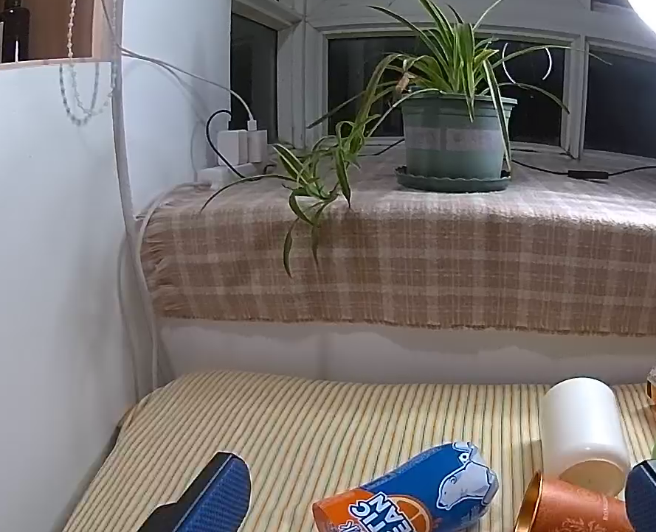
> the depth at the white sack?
The camera can't see the white sack from here.
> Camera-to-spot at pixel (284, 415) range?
Its depth is about 450 mm.
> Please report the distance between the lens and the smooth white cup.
281 mm.
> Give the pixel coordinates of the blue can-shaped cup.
(410, 519)
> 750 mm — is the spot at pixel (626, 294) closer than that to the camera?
Yes.
